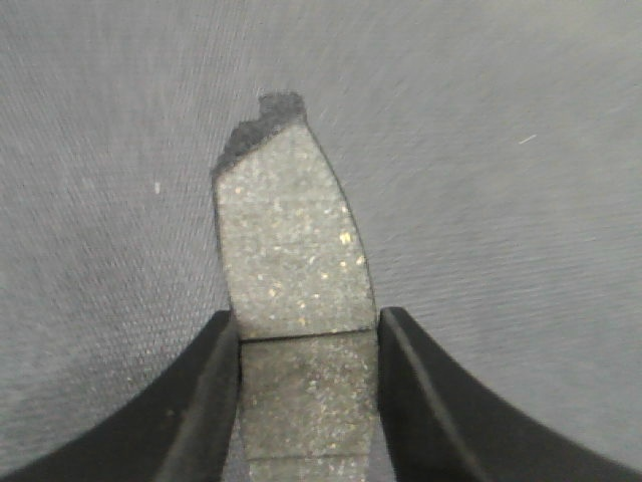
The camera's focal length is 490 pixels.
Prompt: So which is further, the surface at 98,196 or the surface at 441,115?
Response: the surface at 441,115

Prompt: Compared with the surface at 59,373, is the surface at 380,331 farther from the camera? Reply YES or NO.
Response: NO

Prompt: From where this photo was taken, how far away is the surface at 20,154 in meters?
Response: 0.157 m

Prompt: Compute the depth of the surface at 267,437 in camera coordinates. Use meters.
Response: 0.080 m

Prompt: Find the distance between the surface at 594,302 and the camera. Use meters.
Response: 0.207 m

